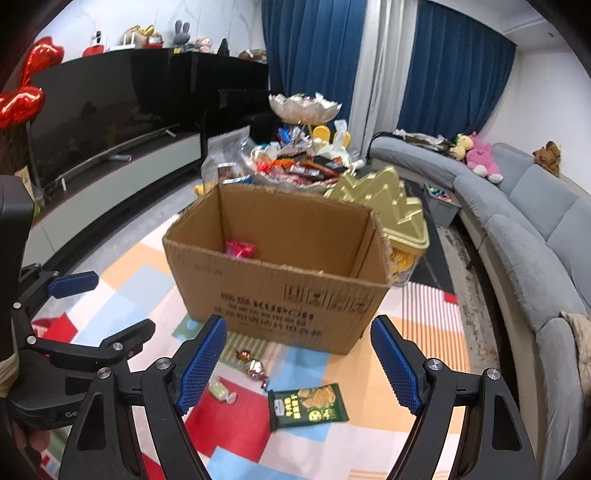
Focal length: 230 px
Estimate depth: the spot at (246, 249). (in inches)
14 in
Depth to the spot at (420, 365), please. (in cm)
8 cm
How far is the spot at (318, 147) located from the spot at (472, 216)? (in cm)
108 cm
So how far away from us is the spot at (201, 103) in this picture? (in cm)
134 cm
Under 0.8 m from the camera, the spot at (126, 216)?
Nope
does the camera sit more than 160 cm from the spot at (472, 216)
Nope
